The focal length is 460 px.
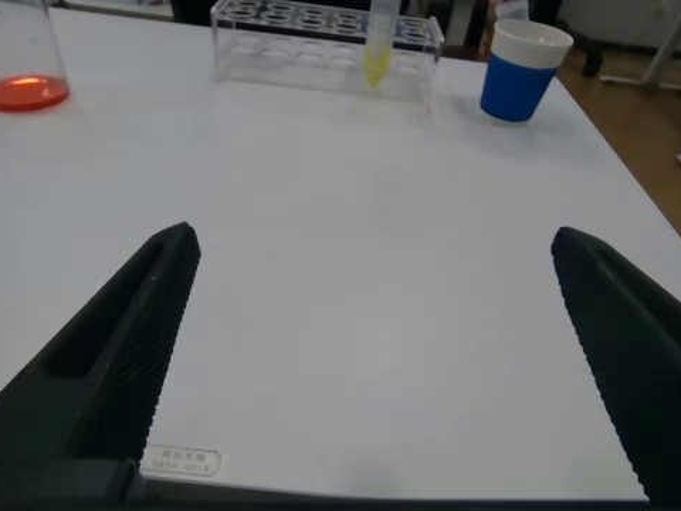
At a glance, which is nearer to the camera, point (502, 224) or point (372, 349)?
point (372, 349)

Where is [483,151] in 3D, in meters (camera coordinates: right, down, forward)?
(0.141, -0.103, 0.455)

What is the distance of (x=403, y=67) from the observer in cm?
56.8

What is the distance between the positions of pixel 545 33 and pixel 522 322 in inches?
13.46

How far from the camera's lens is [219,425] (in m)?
0.22

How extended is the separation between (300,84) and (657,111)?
2.69 meters

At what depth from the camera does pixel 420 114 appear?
49.9cm

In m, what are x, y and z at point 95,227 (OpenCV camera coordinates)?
(-0.169, -0.019, 0.317)

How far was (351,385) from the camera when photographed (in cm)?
24.8

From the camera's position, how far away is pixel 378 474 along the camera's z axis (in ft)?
0.70

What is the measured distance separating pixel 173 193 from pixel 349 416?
222 mm

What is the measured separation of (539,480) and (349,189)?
24.9 cm

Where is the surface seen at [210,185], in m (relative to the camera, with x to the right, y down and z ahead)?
(-0.103, -0.056, 0.368)

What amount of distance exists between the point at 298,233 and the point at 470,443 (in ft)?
0.59

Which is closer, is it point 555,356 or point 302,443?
point 302,443

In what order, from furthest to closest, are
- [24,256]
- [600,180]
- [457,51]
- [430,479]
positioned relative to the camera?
[457,51]
[600,180]
[24,256]
[430,479]

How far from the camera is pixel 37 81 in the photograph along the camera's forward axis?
1.349 ft

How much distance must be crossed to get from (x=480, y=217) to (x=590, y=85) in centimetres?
277.3

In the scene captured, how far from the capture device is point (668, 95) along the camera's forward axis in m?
2.67

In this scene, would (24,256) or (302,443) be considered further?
(24,256)

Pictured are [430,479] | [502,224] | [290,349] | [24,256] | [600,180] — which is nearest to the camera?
[430,479]

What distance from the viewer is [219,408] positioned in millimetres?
230

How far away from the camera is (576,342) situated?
28.5 centimetres
